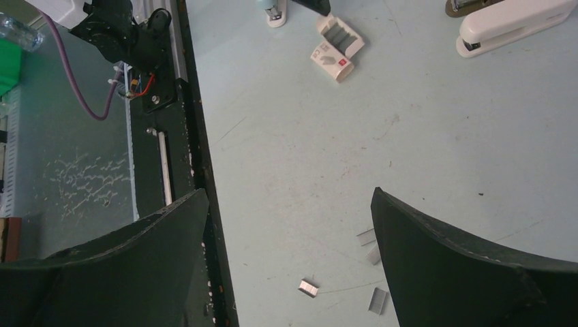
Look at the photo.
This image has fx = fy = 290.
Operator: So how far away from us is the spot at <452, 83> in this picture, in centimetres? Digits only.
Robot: 33.9
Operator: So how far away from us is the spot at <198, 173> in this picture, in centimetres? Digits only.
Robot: 45.9
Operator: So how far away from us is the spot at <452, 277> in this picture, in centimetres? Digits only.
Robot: 7.5
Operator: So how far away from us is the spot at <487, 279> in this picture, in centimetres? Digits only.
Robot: 6.2
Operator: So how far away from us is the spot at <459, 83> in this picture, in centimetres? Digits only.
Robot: 33.7
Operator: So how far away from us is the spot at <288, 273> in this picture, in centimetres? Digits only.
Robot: 36.7
